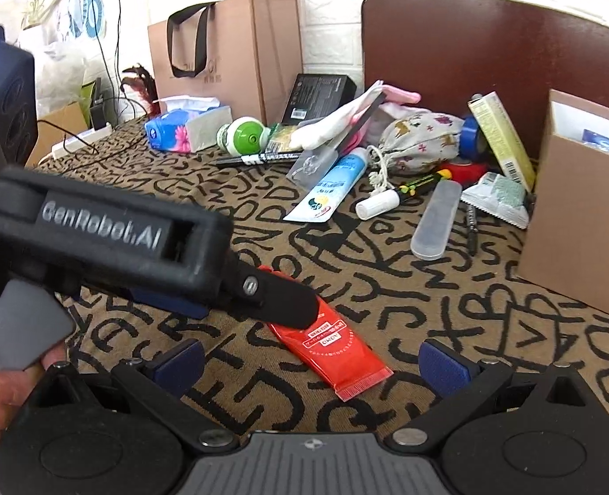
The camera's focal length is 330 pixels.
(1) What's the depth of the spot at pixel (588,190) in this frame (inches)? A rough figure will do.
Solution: 6
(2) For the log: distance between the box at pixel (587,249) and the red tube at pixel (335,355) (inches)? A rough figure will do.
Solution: 8
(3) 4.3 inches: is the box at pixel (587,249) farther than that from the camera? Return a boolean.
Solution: true
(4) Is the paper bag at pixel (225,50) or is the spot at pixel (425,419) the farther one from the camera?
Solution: paper bag at pixel (225,50)
